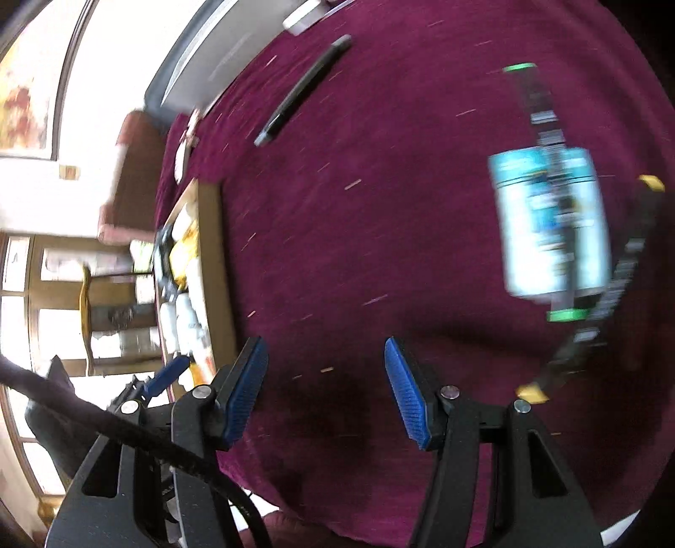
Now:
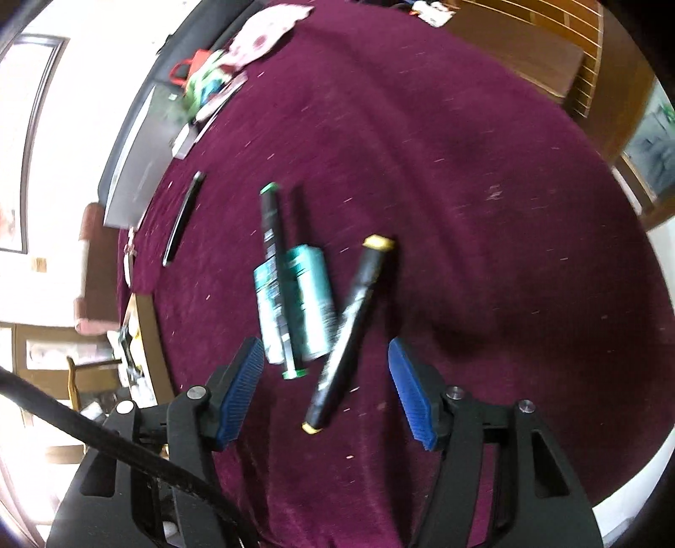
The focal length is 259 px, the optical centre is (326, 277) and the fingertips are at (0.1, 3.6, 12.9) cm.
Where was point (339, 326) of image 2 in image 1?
[620, 260]
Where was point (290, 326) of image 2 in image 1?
[574, 245]
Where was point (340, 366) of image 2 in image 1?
[611, 312]
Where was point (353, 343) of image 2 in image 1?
[629, 285]
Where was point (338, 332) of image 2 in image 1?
[618, 267]
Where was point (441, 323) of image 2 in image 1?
out of view
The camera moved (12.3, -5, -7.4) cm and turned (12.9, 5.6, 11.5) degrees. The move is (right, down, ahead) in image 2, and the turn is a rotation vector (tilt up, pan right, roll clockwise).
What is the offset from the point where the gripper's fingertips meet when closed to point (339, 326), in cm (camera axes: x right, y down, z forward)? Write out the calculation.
In image 1: (620, 260)
Lens distortion: too large to triangulate
Depth by eye ≈ 15.3 cm
Right of the camera = (x − centre x) × depth / focal length = (339 − 326) × 15.3 / 259 = 0.8 cm
Down from the camera = (y − centre y) × depth / focal length = (326 − 277) × 15.3 / 259 = 2.9 cm
From the fingertips = (right, down, depth) − fingertips = (0.8, 2.9, 15.3) − (0.1, 3.6, 12.9) = (0.7, -0.7, 2.4) cm
Would the fingertips close on that exact spot? no
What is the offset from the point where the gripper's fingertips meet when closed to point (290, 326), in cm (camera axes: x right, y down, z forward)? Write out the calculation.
In image 1: (574, 245)
Lens distortion: too large to triangulate
Depth by eye ≈ 16.2 cm
Right of the camera = (x − centre x) × depth / focal length = (290 − 326) × 16.2 / 259 = -2.3 cm
Down from the camera = (y − centre y) × depth / focal length = (326 − 277) × 16.2 / 259 = 3.1 cm
From the fingertips = (right, down, depth) − fingertips = (-2.3, 3.1, 16.2) − (0.1, 3.6, 12.9) = (-2.4, -0.5, 3.3) cm
Would the fingertips close on that exact spot? no
